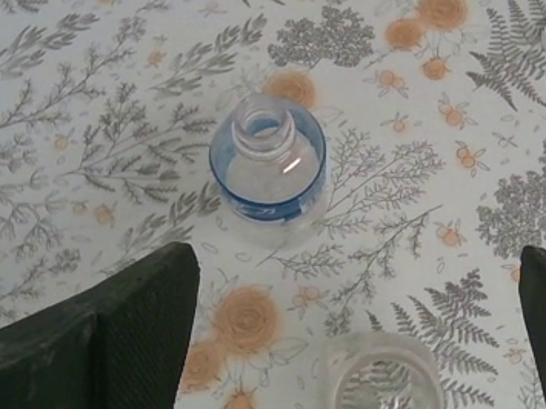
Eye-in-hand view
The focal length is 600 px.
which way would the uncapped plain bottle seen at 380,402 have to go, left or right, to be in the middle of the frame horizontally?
Left

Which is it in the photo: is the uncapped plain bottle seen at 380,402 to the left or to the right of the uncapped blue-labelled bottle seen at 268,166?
Right

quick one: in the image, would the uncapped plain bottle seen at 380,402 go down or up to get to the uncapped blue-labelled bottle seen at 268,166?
Up

